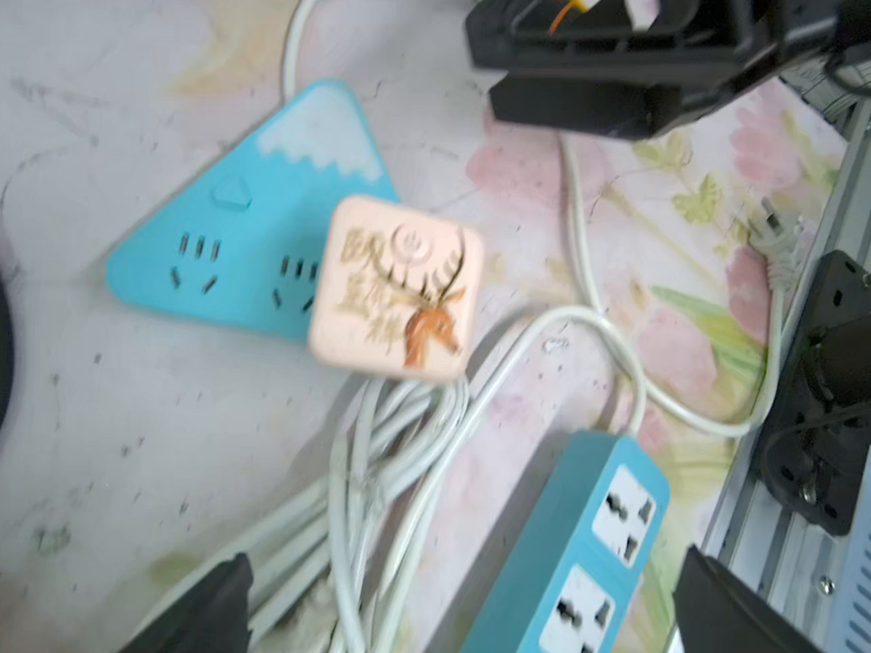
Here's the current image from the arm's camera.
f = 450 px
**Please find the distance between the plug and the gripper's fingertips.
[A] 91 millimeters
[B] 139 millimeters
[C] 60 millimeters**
A

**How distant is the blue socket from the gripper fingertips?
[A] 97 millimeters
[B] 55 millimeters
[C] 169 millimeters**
C

